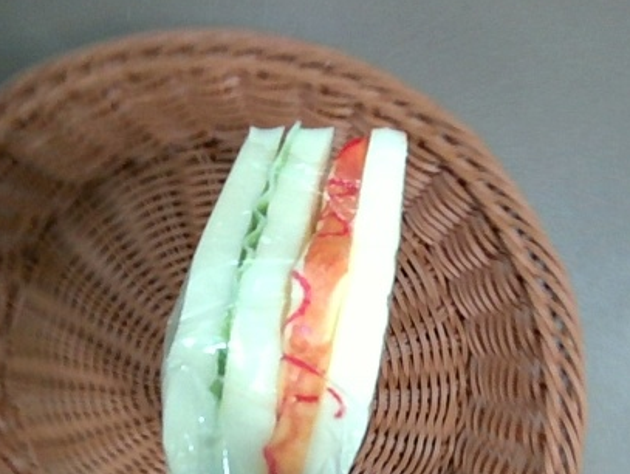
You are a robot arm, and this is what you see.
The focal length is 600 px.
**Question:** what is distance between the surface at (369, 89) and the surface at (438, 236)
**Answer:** approximately 71 mm

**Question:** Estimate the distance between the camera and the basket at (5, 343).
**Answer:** approximately 278 mm

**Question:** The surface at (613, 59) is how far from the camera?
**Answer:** approximately 271 mm

